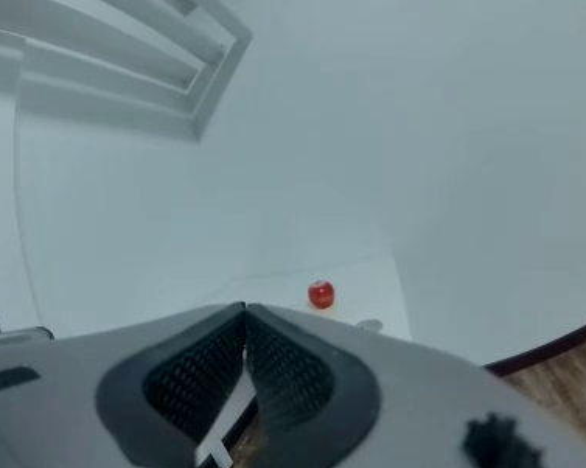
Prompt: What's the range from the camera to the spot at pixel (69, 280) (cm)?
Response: Roughly 53.7 cm.

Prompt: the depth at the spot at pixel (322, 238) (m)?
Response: Roughly 1.086 m.

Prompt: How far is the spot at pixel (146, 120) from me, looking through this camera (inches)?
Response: Roughly 35.4 in.

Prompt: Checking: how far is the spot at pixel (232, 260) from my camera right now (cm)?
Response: Roughly 127.1 cm.

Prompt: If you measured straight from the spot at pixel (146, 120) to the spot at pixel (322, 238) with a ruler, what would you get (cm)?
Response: Roughly 101.8 cm.

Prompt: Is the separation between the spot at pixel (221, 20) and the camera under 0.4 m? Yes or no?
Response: No.

